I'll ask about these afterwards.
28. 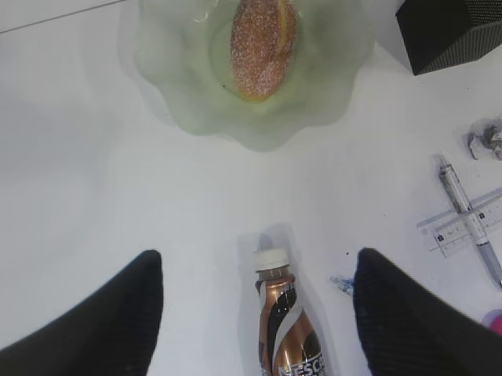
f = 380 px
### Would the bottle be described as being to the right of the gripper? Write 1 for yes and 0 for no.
1

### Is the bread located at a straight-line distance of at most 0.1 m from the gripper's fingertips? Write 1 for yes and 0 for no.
0

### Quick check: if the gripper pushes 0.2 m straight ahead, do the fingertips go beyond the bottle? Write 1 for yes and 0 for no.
1

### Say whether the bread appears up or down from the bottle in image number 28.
up

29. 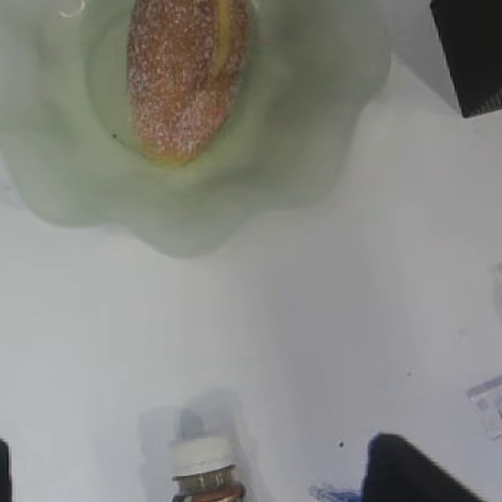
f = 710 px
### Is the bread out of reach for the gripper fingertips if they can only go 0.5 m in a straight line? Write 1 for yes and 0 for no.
0

